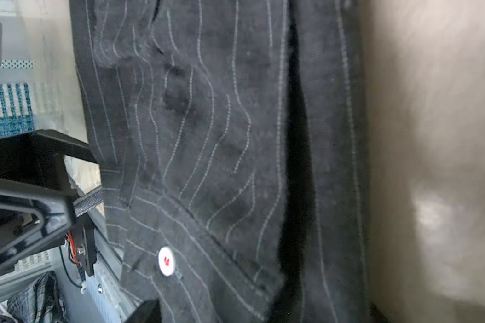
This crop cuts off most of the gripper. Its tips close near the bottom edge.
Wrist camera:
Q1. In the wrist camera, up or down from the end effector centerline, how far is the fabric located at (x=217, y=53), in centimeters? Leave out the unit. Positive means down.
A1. -6.8

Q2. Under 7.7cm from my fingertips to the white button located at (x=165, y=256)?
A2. yep

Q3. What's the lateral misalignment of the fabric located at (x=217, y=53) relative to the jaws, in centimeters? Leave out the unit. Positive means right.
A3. -1.1

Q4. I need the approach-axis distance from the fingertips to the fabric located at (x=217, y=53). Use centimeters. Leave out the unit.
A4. 3.6

